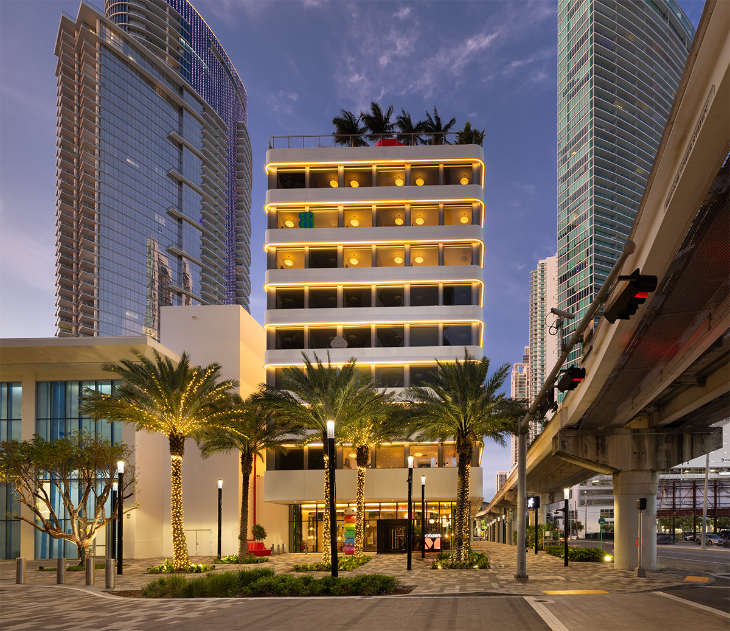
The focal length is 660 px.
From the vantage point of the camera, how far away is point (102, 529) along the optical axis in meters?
48.2

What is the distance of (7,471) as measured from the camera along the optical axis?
125ft

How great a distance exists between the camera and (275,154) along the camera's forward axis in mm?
55906

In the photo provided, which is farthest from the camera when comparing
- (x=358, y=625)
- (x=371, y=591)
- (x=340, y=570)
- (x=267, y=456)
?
(x=267, y=456)

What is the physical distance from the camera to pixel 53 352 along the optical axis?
44281mm

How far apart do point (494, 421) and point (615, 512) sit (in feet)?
24.2

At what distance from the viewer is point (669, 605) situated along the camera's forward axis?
1931 centimetres

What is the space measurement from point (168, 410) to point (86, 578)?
8618 millimetres

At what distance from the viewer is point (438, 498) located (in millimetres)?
50375

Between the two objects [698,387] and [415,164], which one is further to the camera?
[415,164]

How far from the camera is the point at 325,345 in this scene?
176 ft

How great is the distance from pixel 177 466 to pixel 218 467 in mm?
15832

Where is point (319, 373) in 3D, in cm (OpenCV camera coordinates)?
(-245, 312, 3531)

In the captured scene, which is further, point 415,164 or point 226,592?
point 415,164

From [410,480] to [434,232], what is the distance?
25.4 m

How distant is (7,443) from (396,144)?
123 ft

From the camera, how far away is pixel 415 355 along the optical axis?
5225 centimetres

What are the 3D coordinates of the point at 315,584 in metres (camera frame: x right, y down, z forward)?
(-1.72, 9.31, 22.89)

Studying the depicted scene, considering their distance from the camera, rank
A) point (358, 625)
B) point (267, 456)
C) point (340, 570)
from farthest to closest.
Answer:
point (267, 456)
point (340, 570)
point (358, 625)

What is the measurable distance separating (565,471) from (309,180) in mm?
31808

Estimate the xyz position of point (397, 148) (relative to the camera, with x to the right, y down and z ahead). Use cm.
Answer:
(272, -1391, 5519)

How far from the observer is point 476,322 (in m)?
52.6

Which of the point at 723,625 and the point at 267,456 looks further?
the point at 267,456
